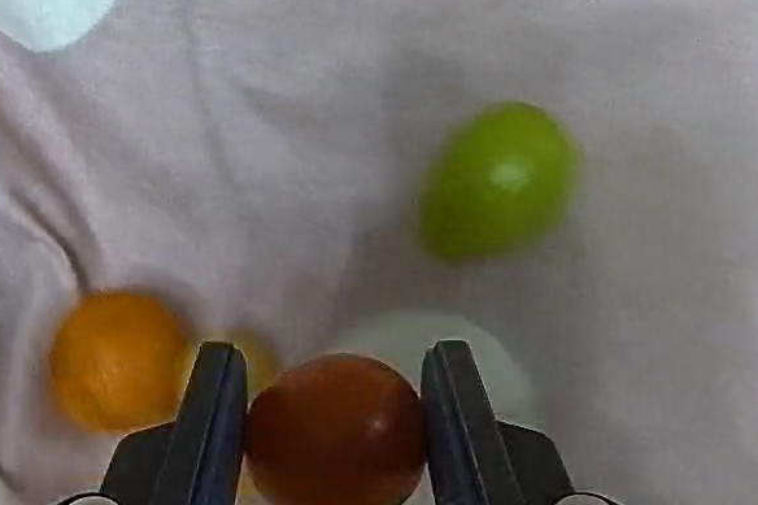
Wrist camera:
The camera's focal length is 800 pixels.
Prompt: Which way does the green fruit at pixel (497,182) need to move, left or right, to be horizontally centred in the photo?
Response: left

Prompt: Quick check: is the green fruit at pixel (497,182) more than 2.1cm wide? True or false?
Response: true

